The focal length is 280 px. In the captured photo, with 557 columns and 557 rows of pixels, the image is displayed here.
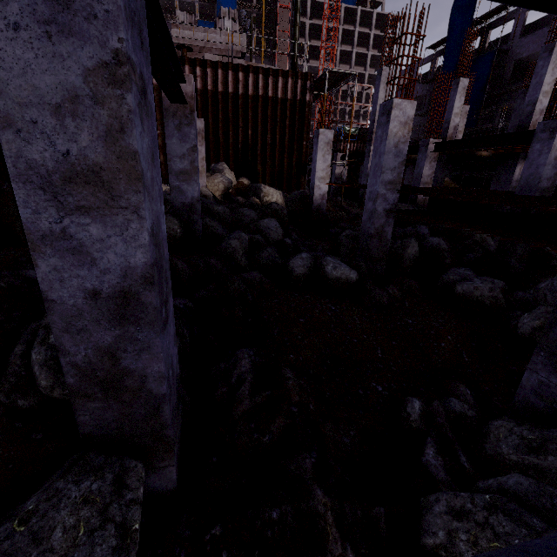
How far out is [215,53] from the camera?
15.6 meters

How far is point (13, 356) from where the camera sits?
2.44 meters

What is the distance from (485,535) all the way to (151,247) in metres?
3.36

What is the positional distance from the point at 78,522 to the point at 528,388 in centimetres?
499

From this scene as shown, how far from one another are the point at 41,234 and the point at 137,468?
5.44 ft

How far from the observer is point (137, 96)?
1.47 metres

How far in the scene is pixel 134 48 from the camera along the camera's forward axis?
1444mm

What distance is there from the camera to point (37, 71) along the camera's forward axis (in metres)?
1.27

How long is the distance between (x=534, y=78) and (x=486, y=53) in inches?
975

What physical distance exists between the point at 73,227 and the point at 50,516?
68.3 inches

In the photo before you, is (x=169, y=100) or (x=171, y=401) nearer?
(x=171, y=401)

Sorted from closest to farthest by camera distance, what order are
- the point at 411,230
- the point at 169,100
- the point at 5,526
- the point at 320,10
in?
1. the point at 5,526
2. the point at 169,100
3. the point at 411,230
4. the point at 320,10

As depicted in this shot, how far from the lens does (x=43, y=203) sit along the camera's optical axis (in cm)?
145

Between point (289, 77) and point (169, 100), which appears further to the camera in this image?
point (289, 77)

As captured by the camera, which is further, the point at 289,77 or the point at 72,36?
the point at 289,77

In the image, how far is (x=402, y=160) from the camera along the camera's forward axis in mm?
6902

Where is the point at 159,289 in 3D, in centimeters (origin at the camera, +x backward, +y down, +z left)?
(-189, 7, 80)

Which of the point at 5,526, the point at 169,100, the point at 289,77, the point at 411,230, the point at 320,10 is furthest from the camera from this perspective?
the point at 320,10

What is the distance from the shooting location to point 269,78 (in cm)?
1396

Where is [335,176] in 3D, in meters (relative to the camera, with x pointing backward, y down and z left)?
(-21.69, -7.96, -4.44)

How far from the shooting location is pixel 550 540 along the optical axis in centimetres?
72

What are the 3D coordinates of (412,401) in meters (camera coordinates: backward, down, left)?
(-3.48, 1.54, -1.68)

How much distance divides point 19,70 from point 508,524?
4305 mm
